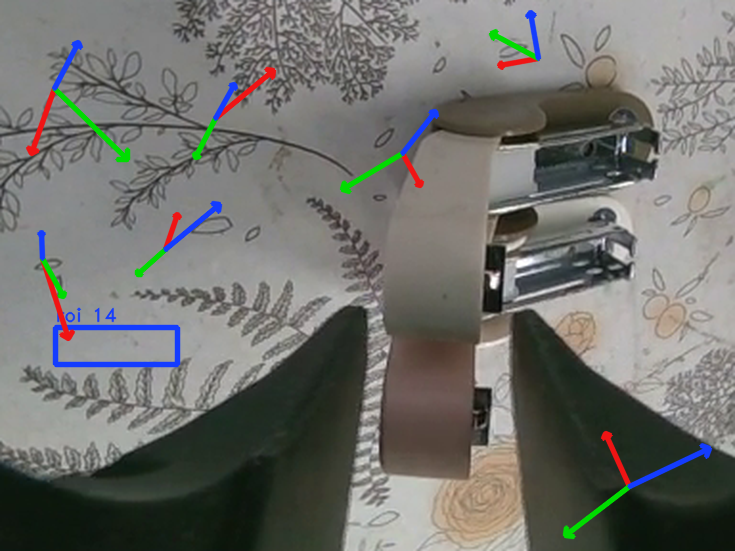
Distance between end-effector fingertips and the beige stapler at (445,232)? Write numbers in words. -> three centimetres
